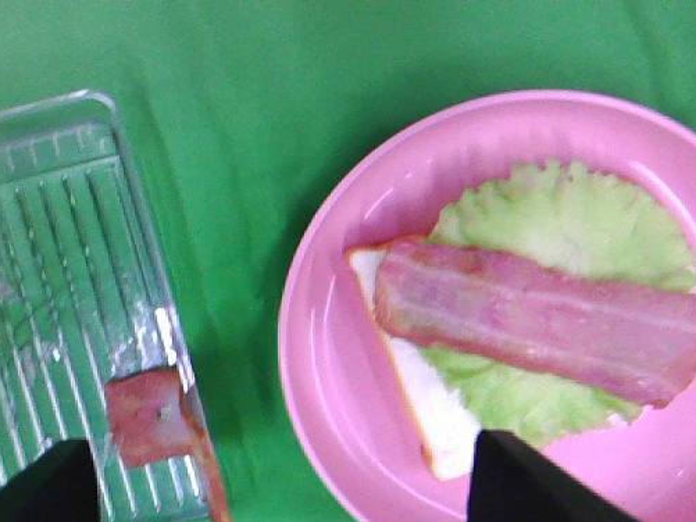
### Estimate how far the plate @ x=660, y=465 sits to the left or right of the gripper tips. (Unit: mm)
Right by 170 mm

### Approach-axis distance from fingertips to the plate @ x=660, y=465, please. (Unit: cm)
Approximately 15.5 cm

